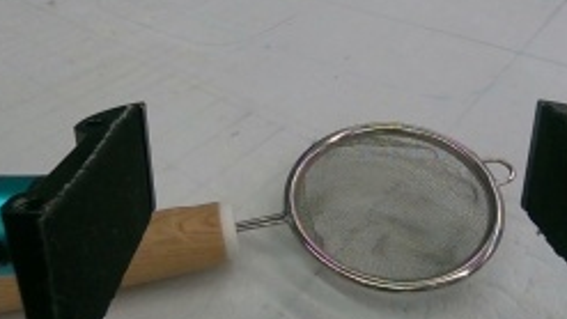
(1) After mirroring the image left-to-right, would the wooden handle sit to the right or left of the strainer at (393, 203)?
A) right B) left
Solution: A
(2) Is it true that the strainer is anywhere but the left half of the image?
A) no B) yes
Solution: B
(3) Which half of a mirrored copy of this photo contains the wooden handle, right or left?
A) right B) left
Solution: A
